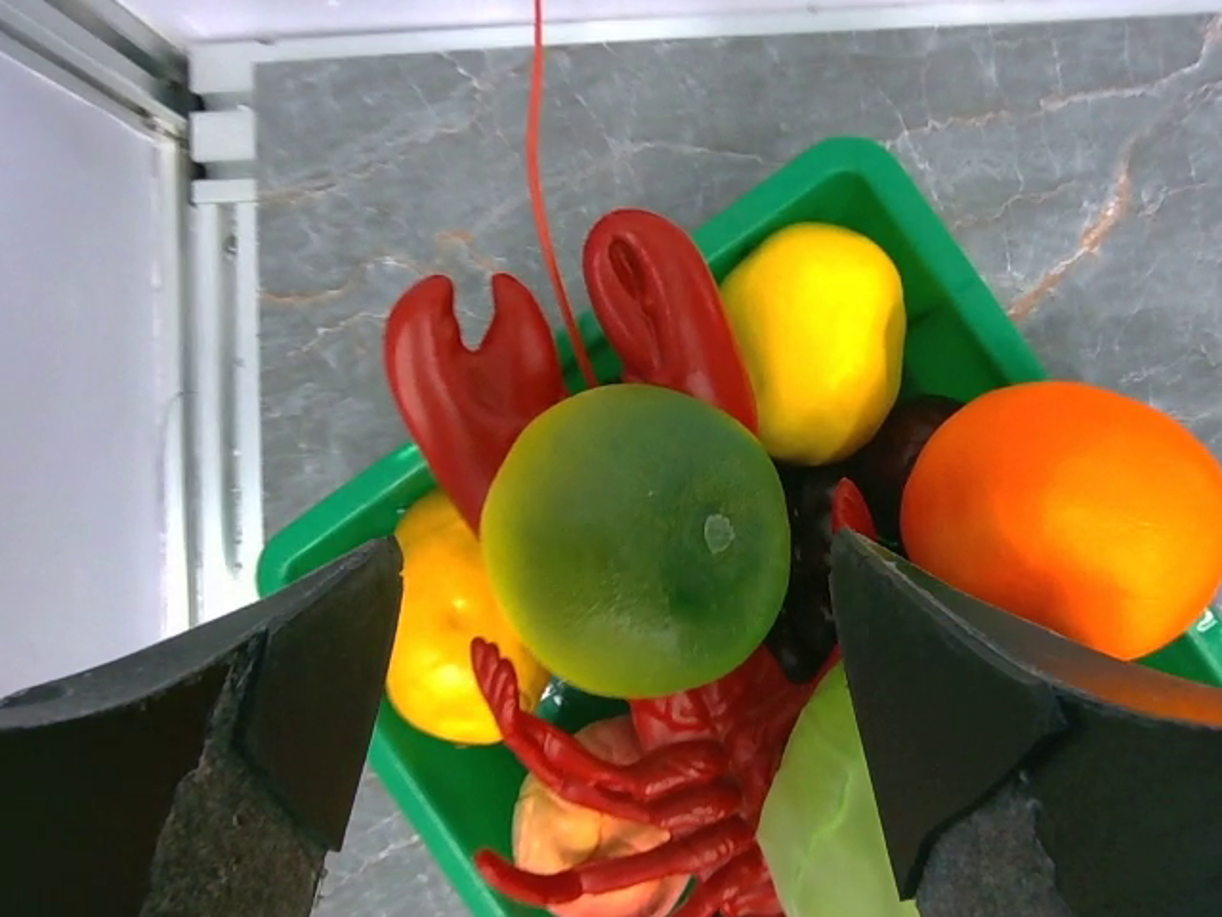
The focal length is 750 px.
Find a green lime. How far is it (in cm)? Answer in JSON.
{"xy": [634, 524], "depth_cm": 15.3}
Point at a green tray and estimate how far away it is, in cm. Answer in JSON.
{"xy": [965, 352], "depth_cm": 23.8}
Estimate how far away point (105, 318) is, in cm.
32.1
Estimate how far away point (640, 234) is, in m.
0.194
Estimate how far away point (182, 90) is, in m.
0.331
